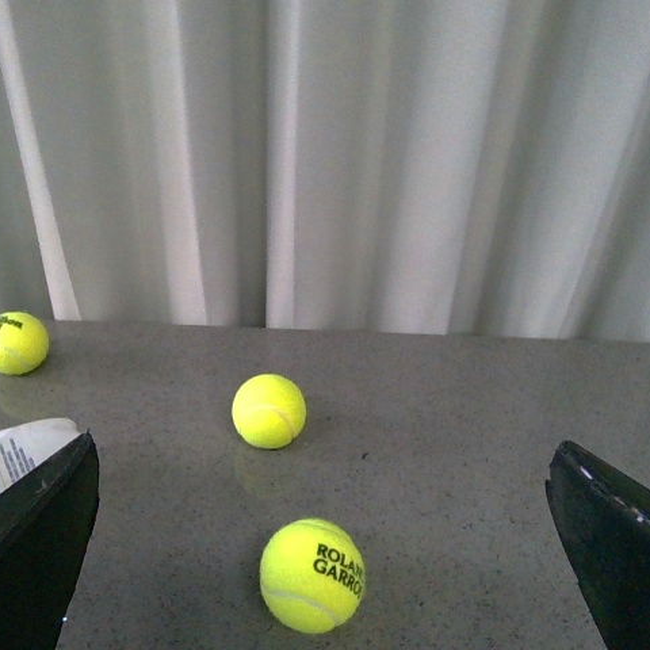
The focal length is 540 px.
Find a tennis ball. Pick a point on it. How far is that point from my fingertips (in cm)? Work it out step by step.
Where the fingertips would meet: at (312, 452), depth ≈ 10.0 cm
Tennis ball: at (310, 573), depth ≈ 32.7 cm
Forward = object depth - fingertip depth = 32.7 - 10.0 = 22.7 cm
Right of the fingertips ≈ 1.7 cm
Down from the fingertips ≈ 12.5 cm
Distance = √(forward² + right² + down²) = √(22.7² + 1.7² + 12.5²) = 26.0 cm
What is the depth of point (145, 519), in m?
0.428
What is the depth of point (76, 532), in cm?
9.0
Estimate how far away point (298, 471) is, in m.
0.478
